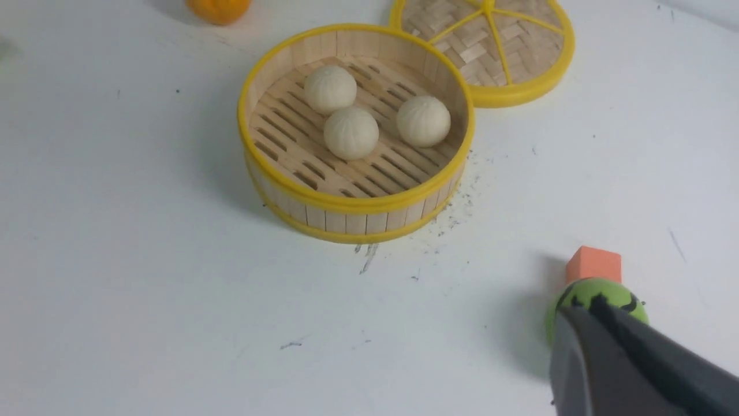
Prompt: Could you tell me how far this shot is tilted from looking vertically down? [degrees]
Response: Around 34 deg.

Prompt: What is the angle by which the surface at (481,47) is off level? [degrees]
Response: Around 17 deg.

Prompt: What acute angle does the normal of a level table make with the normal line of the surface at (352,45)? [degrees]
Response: Around 85 deg.

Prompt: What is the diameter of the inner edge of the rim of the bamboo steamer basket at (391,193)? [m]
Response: Around 0.212 metres.

